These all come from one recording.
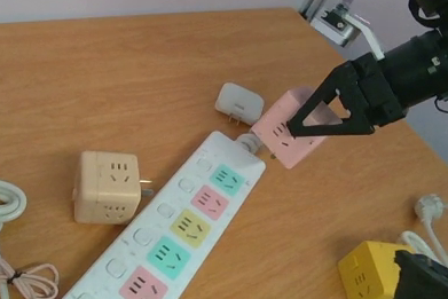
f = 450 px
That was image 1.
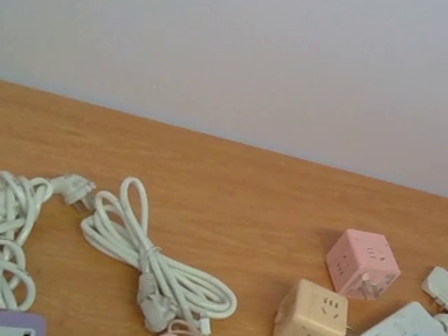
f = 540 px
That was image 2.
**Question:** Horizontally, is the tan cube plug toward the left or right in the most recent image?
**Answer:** right

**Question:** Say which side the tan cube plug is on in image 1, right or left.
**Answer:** left

